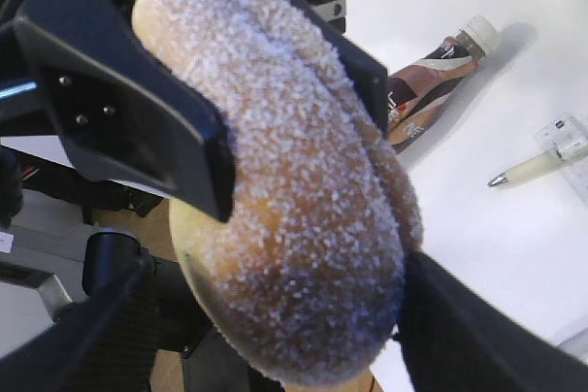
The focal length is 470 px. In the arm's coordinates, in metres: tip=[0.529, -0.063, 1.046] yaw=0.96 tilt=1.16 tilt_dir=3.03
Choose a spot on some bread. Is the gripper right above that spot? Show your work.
Bread: at (298, 278)
Spot straight below the gripper: (274, 268)
Offset right in the image ≈ 0.020 m
Offset up in the image ≈ -0.009 m
Image right, in the arm's axes = (cos(yaw), sin(yaw)) = (cos(0.96), sin(0.96)) = (0.574, 0.819)
Image up, in the arm's axes = (-sin(yaw), cos(yaw)) = (-0.819, 0.574)
Move = offset right · image right + offset up · image up = 0.020 · (0.574, 0.819) + (-0.009) · (-0.819, 0.574) = (0.019, 0.011) m
New position = tip + move = (0.529, -0.063) + (0.019, 0.011) = (0.548, -0.052) m
Distance to move = √(0.019² + 0.011²) = 0.022 m
Lined up (within 0.02 m)? 0.022 ≥ 0.02, so no
